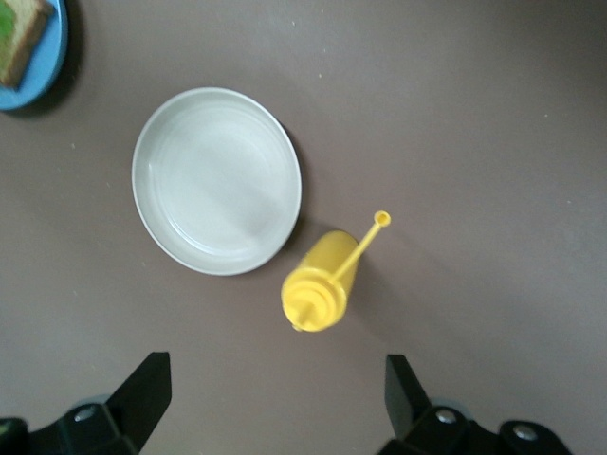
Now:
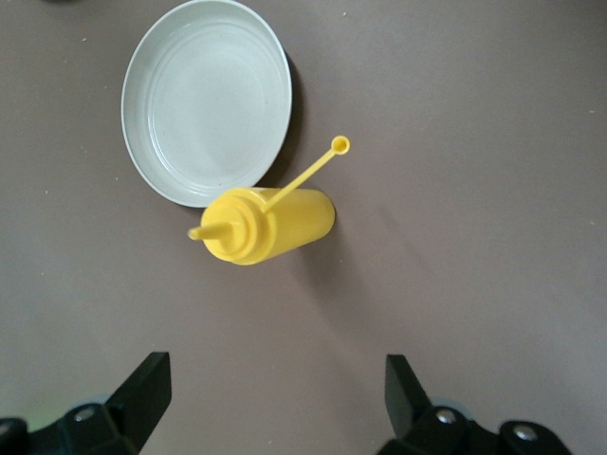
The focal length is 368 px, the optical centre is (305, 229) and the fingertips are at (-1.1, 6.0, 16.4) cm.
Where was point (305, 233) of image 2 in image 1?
[351, 277]
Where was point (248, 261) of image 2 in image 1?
[329, 324]
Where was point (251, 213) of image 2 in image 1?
[325, 289]
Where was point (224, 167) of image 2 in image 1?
[247, 231]
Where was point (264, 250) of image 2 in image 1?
[340, 313]
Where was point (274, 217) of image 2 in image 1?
[340, 284]
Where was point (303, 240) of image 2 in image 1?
[351, 284]
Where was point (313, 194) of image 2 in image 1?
[338, 237]
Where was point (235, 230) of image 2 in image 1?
[317, 307]
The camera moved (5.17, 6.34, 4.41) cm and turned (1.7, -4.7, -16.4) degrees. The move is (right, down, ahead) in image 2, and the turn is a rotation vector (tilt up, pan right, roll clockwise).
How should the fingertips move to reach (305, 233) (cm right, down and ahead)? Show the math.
In image 1: (351, 277)
Lens distortion: small
With the camera's turn undone = (351, 277) rotated by (-1.7, 4.7, 16.4) degrees = (365, 304)
Shift in y = 304 − 233 = 71 px
Pixels from centre = 304 − 229 = 75 px
Depth = (focal length × move down − pixels from centre × move ahead) ÷ shift = (368 × 6.34 − 75 × 4.41) ÷ 71 = (2333.12 − 330.75) ÷ 71 = 2002.37 ÷ 71 = 28.2 cm
Right of the camera = (x − centre x) × depth ÷ focal length = (305 − 305) × 28.2 ÷ 368 = 0.0 cm
Down from the camera = (y − centre y) × depth ÷ focal length = (233 − 229) × 28.2 ÷ 368 = 0.3 cm
From the fingertips = (right, down, depth) − fingertips = (0.0, 0.3, 28.2) − (-1.1, 6.0, 16.4) = (1.1, -5.7, 11.8) cm
Between the fingers? no
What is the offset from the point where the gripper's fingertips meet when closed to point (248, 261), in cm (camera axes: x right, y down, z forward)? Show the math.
In image 1: (329, 324)
Lens distortion: small
With the camera's turn undone = (329, 324) rotated by (-1.7, 4.7, 16.4) degrees = (330, 343)
Shift in x = 330 − 248 = 82 px
Pixels from centre = 330 − 305 = 25 px
Depth = (focal length × move right − pixels from centre × move ahead) ÷ shift = (368 × 5.17 − 25 × 4.41) ÷ 82 = (1902.56 − 110.25) ÷ 82 = 1792.31 ÷ 82 = 21.9 cm
Right of the camera = (x − centre x) × depth ÷ focal length = (248 − 305) × 21.9 ÷ 368 = -3.4 cm
Down from the camera = (y − centre y) × depth ÷ focal length = (261 − 229) × 21.9 ÷ 368 = 1.9 cm
From the fingertips = (right, down, depth) − fingertips = (-3.4, 1.9, 21.9) − (-1.1, 6.0, 16.4) = (-2.3, -4.1, 5.5) cm
Between the fingers? no
